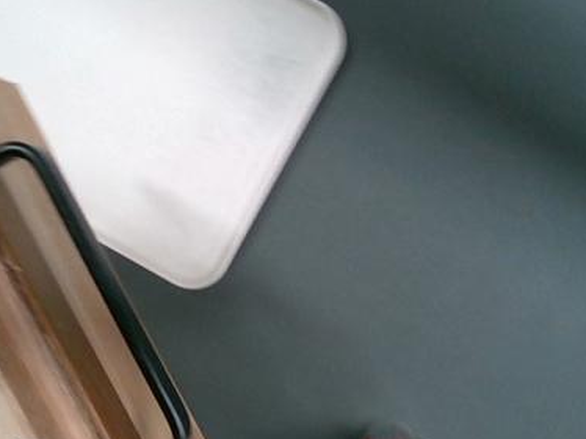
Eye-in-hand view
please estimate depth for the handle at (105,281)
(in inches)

~9.2 in.

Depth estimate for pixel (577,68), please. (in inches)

~20.0 in.

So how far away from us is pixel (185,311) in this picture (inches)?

~21.3 in.

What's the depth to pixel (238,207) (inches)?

~20.9 in.

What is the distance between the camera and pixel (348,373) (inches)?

~21.2 in.

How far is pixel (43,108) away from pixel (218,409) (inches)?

~12.4 in.

